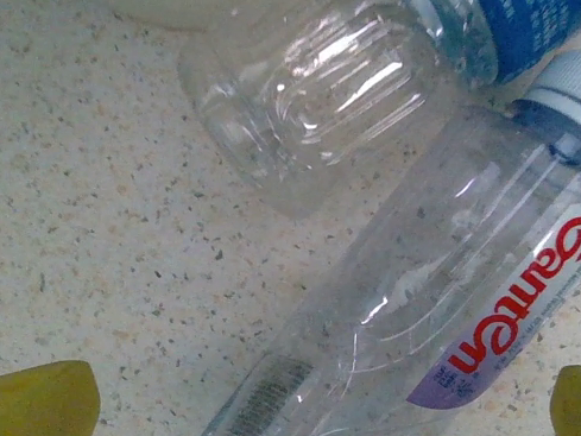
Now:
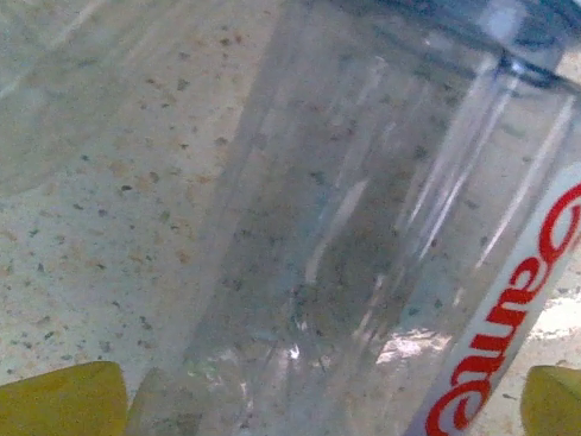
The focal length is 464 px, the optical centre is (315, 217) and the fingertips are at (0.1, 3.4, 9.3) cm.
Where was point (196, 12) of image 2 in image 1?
[406, 123]
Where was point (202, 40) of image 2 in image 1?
[394, 152]
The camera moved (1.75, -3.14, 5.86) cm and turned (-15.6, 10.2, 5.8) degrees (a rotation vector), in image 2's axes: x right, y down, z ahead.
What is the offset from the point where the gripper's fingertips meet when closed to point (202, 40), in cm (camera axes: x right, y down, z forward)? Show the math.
In image 1: (394, 152)
Lens distortion: small
With the camera's turn undone = (394, 152) rotated by (15.6, -10.2, -5.8) degrees = (299, 12)
Shift in x = 299 − 202 = 97 px
Pixels from centre = 299 − 315 = -16 px
Depth = (focal length × move right − pixels from centre × move ahead) / shift = (464 × 1.75 − (-16) × 5.86) / 97 = (812 − (-93.76)) / 97 = 905.76 / 97 = 9.3 cm
Right of the camera = (x − centre x) × depth / focal length = (202 − 315) × 9.3 / 464 = -2.3 cm
Down from the camera = (y − centre y) × depth / focal length = (40 − 217) × 9.3 / 464 = -3.5 cm
From the fingertips = (right, down, depth) − fingertips = (-2.3, -3.5, 9.3) − (0.1, 3.4, 9.3) = (-2.4, -6.9, 0.0) cm
If I closed now, would that point be between the fingertips? no
